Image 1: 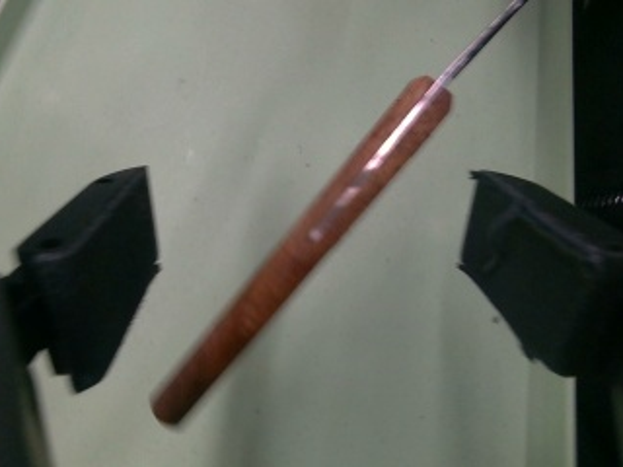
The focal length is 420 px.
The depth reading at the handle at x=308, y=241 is 9 centimetres.
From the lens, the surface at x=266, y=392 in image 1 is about 16 centimetres away.
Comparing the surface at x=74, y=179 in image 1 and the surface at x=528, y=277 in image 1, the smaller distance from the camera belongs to the surface at x=528, y=277 in image 1.
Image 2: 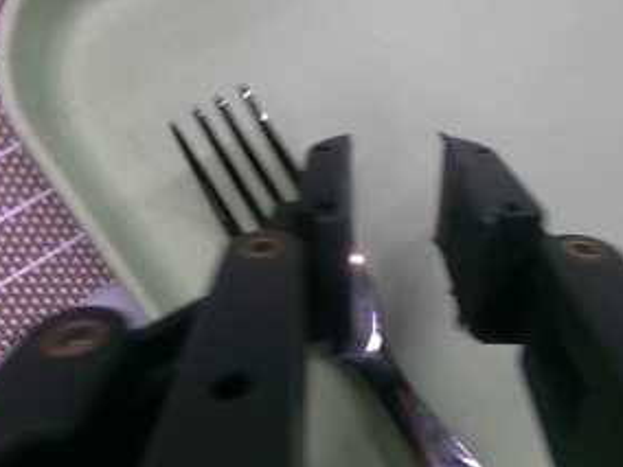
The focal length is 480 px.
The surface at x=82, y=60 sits 12 centimetres from the camera.
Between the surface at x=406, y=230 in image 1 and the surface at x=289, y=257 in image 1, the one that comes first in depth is the surface at x=289, y=257 in image 1.
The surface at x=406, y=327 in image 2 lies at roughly 12 centimetres from the camera.
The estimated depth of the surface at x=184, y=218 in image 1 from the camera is 17 centimetres.
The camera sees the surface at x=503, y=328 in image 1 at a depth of 17 centimetres.
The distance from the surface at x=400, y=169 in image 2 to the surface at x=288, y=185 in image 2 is 3 centimetres.
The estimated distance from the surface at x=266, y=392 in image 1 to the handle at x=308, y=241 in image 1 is 9 centimetres.
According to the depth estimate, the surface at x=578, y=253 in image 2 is 7 centimetres from the camera.
